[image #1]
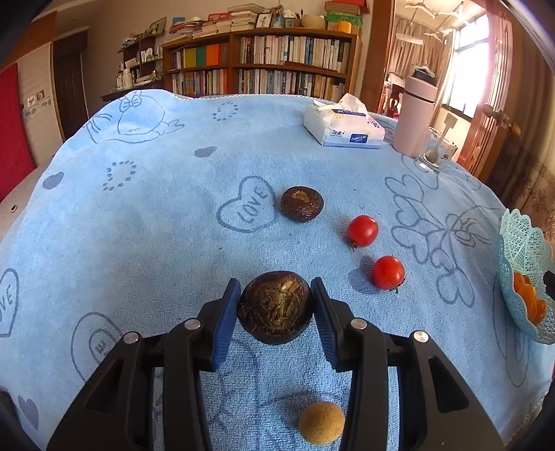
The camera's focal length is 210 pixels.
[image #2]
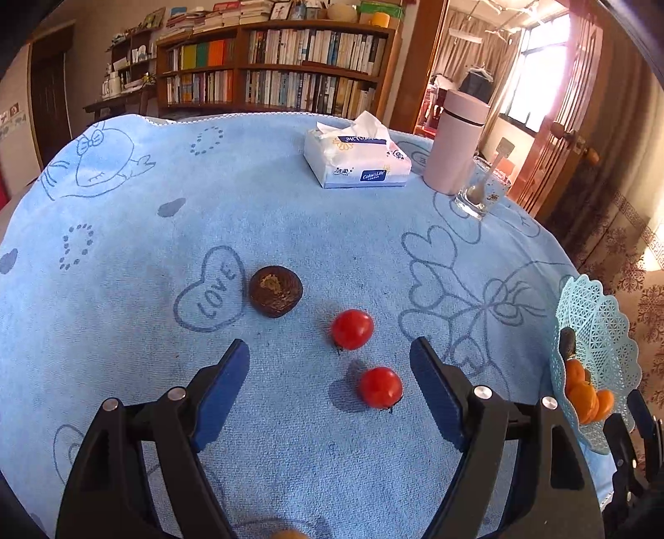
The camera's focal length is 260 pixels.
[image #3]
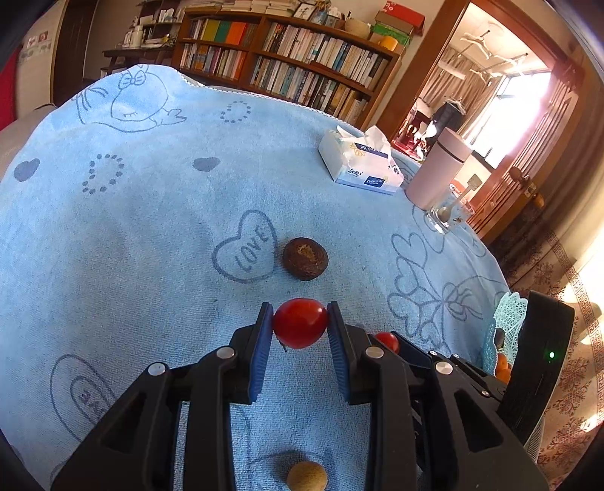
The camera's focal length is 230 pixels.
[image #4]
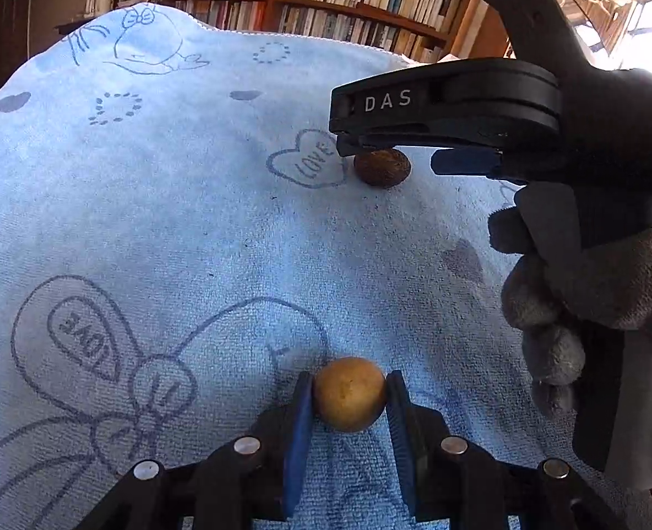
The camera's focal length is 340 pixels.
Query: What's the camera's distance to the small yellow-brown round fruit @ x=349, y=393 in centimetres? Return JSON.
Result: {"answer_cm": 10.4}
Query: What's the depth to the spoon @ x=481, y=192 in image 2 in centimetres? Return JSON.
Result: {"answer_cm": 31.3}
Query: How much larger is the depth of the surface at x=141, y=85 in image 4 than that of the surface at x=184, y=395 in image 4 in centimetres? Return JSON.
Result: {"answer_cm": 16.0}
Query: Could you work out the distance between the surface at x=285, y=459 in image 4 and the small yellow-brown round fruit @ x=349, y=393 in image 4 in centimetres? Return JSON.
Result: {"answer_cm": 3.7}
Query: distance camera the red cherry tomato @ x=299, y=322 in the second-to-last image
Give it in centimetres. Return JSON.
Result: {"answer_cm": 11.4}
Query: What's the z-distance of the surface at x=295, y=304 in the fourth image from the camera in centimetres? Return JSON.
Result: {"answer_cm": 14.8}
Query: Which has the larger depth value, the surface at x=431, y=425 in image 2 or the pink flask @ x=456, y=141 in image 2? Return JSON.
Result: {"answer": "pink flask @ x=456, y=141 in image 2"}
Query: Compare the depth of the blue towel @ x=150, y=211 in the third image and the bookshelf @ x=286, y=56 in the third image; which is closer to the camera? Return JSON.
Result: {"answer": "blue towel"}
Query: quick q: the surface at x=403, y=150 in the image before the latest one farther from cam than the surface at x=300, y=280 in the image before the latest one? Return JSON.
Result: {"answer": true}
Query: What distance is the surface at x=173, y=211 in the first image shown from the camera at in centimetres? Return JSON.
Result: {"answer_cm": 19.1}
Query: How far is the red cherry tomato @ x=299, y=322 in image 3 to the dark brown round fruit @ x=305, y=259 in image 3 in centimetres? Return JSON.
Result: {"answer_cm": 8.3}
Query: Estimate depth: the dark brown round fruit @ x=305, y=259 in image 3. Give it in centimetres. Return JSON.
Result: {"answer_cm": 19.1}
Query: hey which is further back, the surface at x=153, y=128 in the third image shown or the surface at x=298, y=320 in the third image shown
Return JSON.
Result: {"answer": "surface at x=153, y=128 in the third image shown"}
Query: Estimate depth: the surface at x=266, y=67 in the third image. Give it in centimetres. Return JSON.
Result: {"answer_cm": 109.6}
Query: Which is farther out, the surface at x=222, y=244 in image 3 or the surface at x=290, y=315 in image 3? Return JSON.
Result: {"answer": "surface at x=222, y=244 in image 3"}
